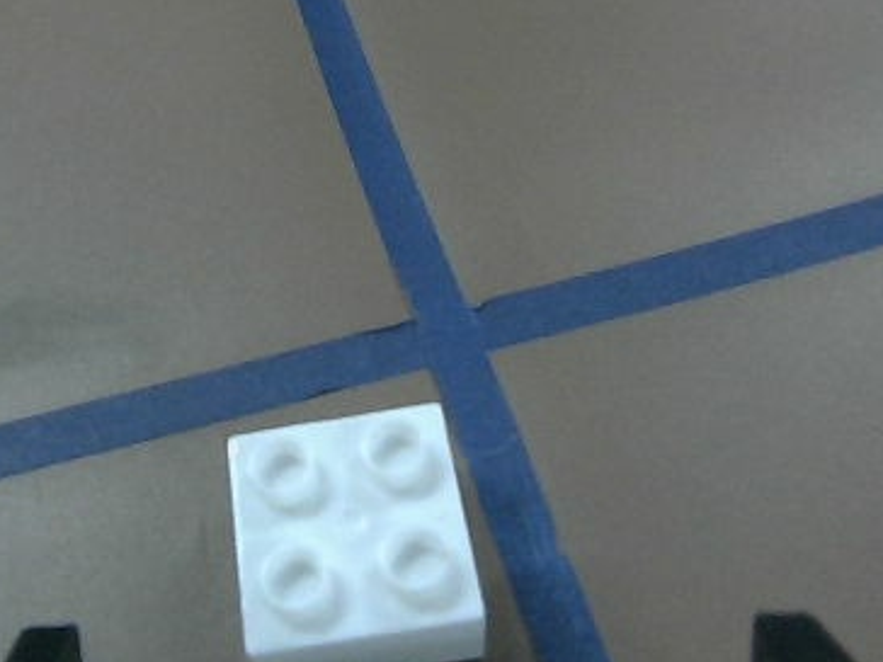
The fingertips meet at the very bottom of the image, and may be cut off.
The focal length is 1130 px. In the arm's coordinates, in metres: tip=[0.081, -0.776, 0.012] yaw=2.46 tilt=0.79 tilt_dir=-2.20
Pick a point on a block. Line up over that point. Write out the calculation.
Block: pixel (357, 583)
Spot straight below the gripper: (410, 651)
Offset right in the picture: about -0.006 m
Offset up in the picture: about 0.003 m
Picture right, in the arm's axes = (cos(yaw), sin(yaw)) = (cos(2.46), sin(2.46)) = (-0.777, 0.630)
Picture up, in the arm's axes = (-sin(yaw), cos(yaw)) = (-0.630, -0.777)
Move = offset right * picture right + offset up * picture up = -0.006 * (-0.777, 0.630) + 0.003 * (-0.630, -0.777) = (0.003, -0.006) m
Target = tip + move = (0.081, -0.776) + (0.003, -0.006) = (0.084, -0.782) m
Length of the move = sqrt(0.003^2 + (-0.006)^2) = 0.007 m
Lined up before moving (within 0.02 m)? 0.007 < 0.02, so yes
